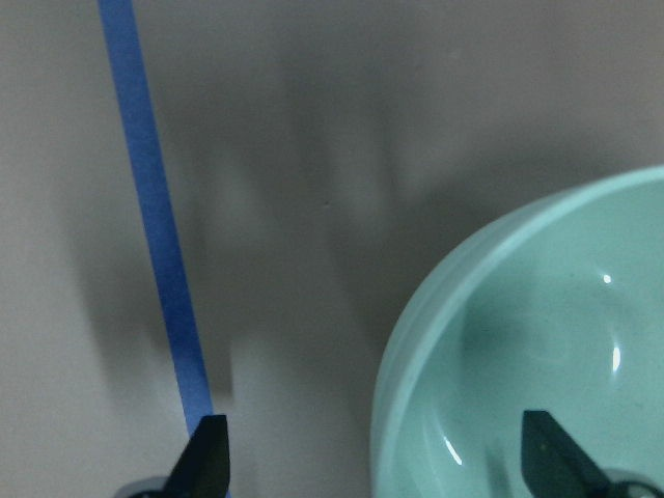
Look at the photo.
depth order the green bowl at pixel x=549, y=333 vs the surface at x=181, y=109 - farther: The green bowl at pixel x=549, y=333.
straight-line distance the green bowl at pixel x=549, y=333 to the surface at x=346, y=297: 7.7 centimetres.
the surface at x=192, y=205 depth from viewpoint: 15.9 centimetres.
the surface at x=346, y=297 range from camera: 17.1 centimetres.
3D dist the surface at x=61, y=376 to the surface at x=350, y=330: 9.8 centimetres.
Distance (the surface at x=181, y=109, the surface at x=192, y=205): 3.1 centimetres.
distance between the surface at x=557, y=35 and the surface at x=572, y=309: 9.9 centimetres.
